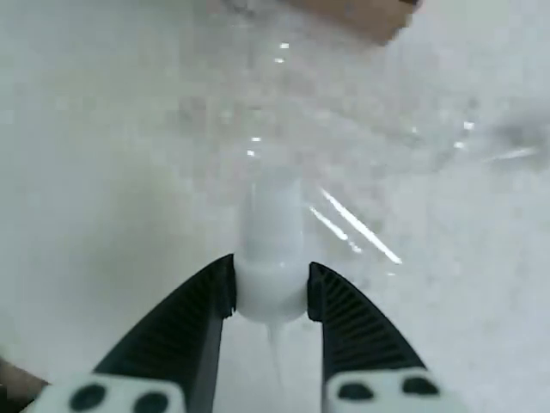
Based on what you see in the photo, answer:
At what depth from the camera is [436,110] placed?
0.622 ft

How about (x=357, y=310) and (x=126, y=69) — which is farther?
(x=126, y=69)

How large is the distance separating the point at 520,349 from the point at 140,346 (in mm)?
216

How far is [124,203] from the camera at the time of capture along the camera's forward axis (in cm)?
20.6

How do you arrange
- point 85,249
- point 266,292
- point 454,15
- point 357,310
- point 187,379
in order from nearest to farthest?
point 187,379
point 357,310
point 266,292
point 454,15
point 85,249

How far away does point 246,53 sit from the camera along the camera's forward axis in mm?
186

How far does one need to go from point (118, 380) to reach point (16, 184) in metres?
0.18

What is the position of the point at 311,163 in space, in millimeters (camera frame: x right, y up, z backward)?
(14, 23, -199)

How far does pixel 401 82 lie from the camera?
18.7 cm

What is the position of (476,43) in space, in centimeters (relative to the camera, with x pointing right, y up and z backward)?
(9.0, 7.6, -18.1)

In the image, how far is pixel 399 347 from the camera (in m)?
0.09

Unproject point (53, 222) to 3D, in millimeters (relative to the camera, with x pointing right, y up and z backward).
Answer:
(-124, -8, -211)

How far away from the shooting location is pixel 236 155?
19.8 centimetres

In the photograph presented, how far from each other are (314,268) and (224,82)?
0.355ft

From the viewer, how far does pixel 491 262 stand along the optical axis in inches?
8.14

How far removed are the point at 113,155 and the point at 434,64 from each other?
0.17 metres

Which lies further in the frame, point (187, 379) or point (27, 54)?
point (27, 54)

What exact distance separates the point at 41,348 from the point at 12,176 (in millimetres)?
102

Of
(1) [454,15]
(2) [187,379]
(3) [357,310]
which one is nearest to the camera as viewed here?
(2) [187,379]

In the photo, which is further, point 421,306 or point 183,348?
point 421,306

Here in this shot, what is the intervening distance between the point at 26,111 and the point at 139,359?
17.1cm

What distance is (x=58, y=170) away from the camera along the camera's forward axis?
0.20 meters

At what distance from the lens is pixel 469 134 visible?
0.19m
